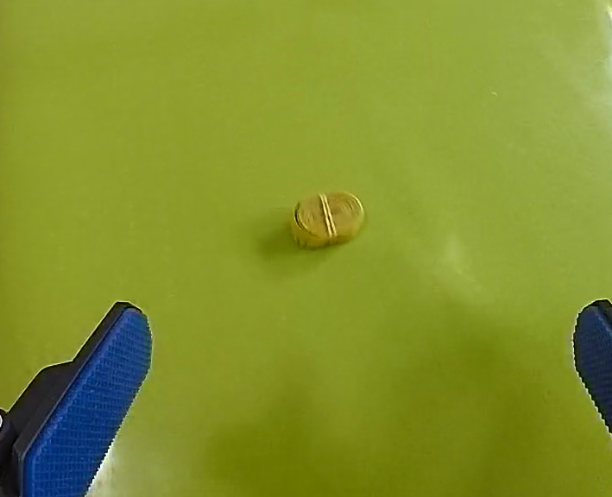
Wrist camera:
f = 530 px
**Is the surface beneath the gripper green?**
Yes, the surface beneath the gripper is green.

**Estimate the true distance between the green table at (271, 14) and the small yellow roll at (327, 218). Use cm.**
13.0 cm

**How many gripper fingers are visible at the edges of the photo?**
Two gripper fingers.

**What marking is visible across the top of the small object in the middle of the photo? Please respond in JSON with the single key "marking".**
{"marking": "a pale double band running across the middle"}

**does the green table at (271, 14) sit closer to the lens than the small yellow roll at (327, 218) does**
no

